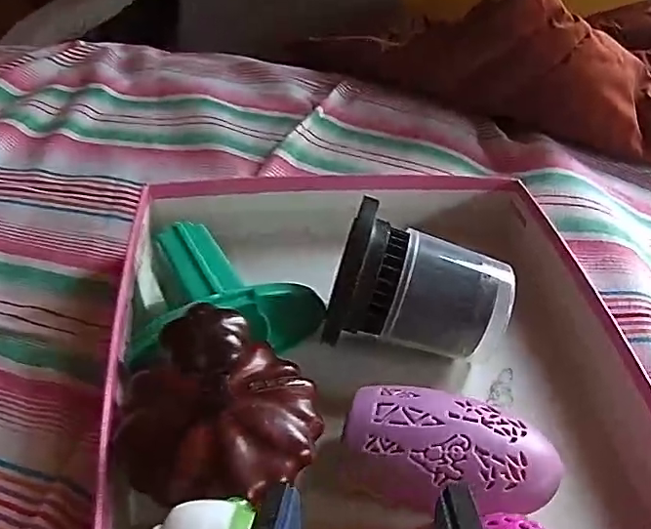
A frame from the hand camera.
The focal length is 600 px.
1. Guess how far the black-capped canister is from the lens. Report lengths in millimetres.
209
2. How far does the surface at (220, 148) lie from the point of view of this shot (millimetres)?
350
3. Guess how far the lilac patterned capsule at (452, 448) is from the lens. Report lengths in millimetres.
173
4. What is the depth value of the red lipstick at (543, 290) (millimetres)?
No red lipstick in view
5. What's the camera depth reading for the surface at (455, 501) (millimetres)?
102
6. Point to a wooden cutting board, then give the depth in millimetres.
Not in view
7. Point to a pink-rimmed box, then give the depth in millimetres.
(613, 336), 218 mm
